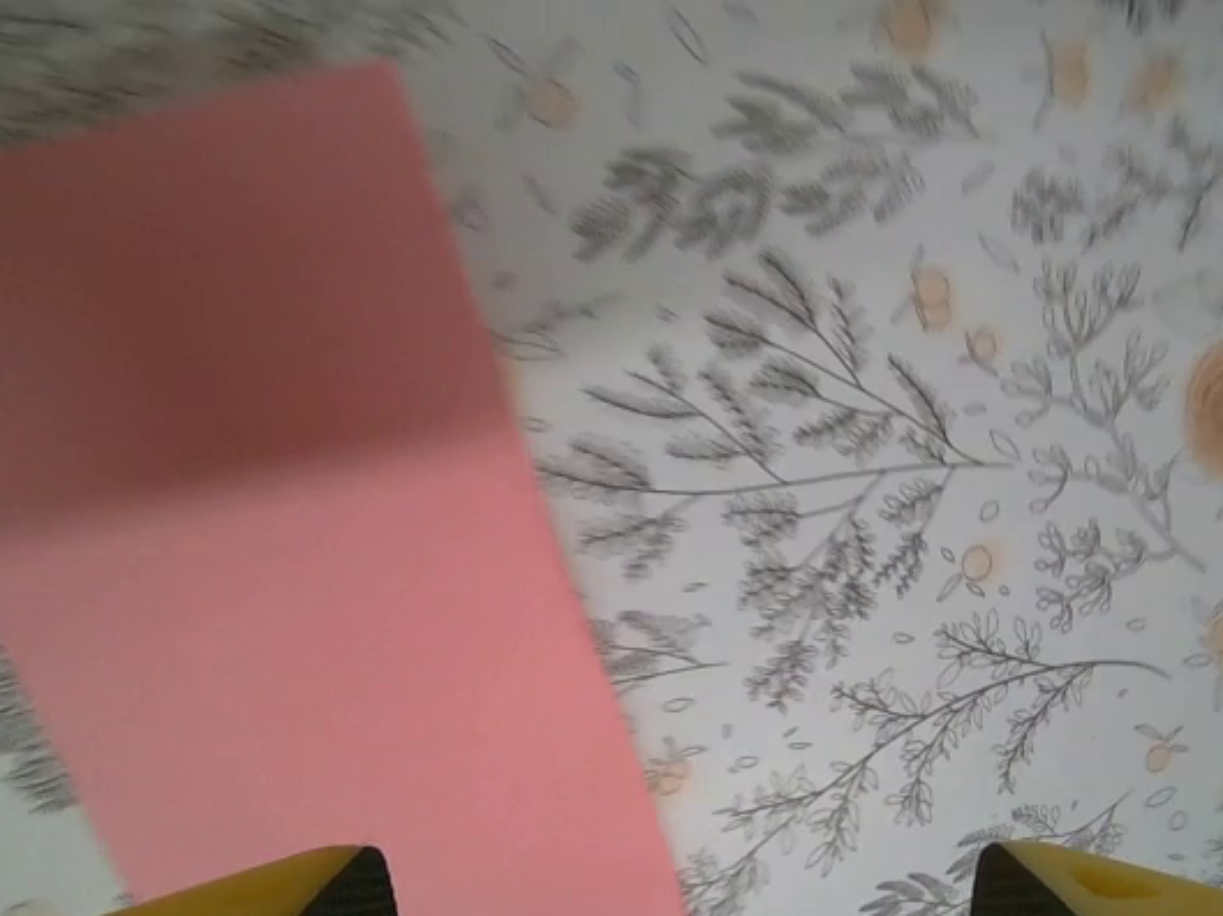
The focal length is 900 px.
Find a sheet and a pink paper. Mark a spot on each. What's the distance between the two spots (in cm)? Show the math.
Sheet: pixel (727, 133), depth ≈ 19.7 cm
Pink paper: pixel (227, 475), depth ≈ 17.1 cm
Gap across the image ≈ 12.4 cm
Depth gap = 19.7 - 17.1 = 2.6 cm
Straight-line distance = √(gap across the image² + depth gap²) = √(12.4² + 2.6²) = 12.7 cm
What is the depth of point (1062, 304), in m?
0.231
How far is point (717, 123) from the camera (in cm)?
19.6
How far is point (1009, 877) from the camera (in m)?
0.083
